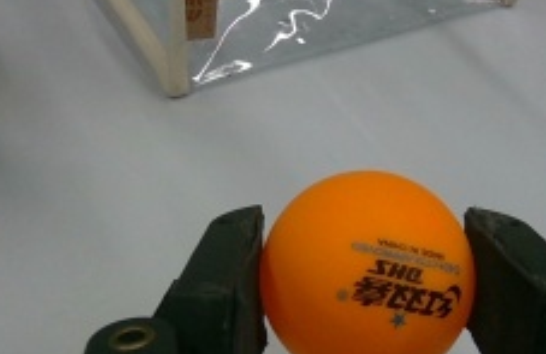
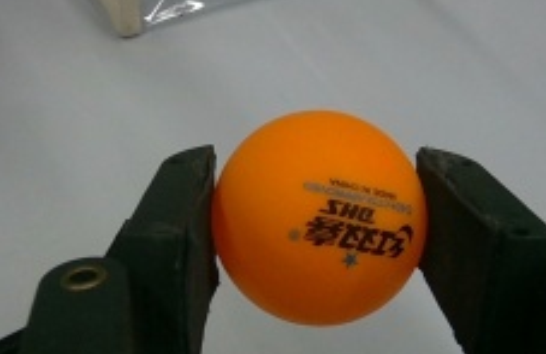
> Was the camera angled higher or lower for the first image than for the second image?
Higher
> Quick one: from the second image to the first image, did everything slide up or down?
Down
